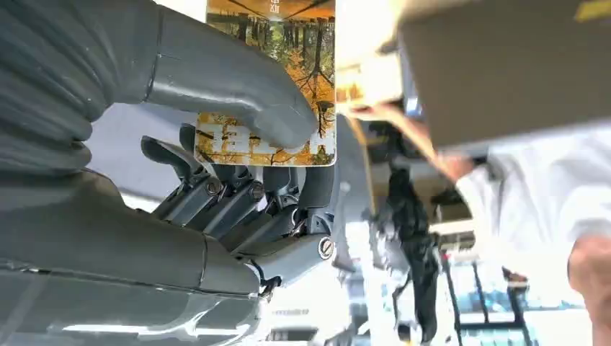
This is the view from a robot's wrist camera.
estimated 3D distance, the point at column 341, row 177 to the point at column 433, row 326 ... 213 cm
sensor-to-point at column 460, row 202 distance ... 250 cm
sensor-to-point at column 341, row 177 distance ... 365 cm
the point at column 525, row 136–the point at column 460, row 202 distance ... 256 cm
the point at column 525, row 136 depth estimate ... 20 cm
